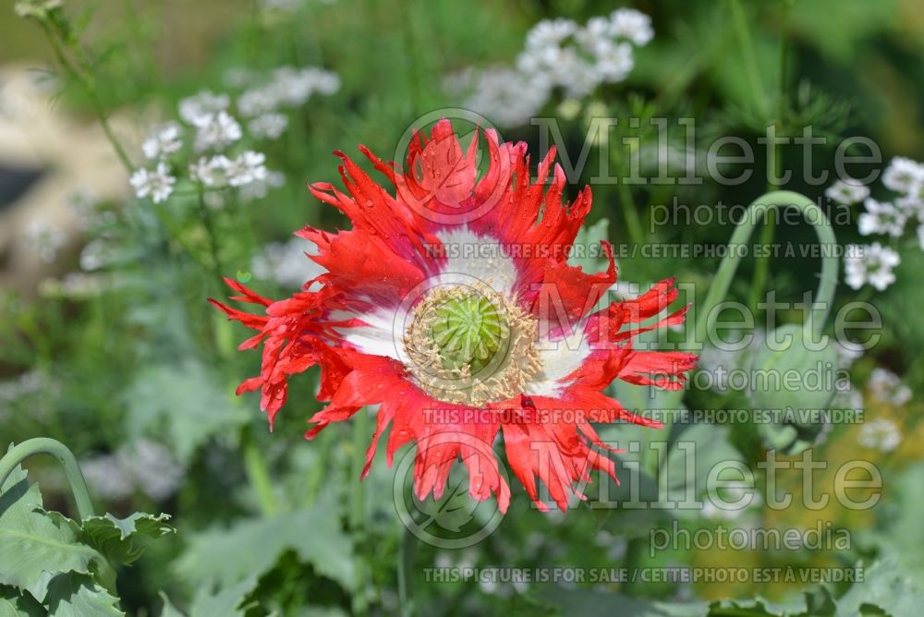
Is the distance from the camera to the white flower cluster at x=557, y=66 smaller than the distance from the camera to the green seed pod? Yes or no?
Answer: No.
Estimate, in the real 3D scene, the distance from the red and white poppy flower at x=464, y=320 to the white flower cluster at x=557, y=66. Use centimeters. Leave out the unit.
Answer: 10.9
Estimate depth: the red and white poppy flower. Use centimeters. Leave out the unit.
Answer: 33.3
How far away from the viewer does point x=193, y=341 sit, in centimeters? Leave out the unit.
Answer: 44.3
how far apart point x=193, y=341 and the green seed pod at x=793, y=387
Use centimeters. Leave out the unit.
Answer: 18.3
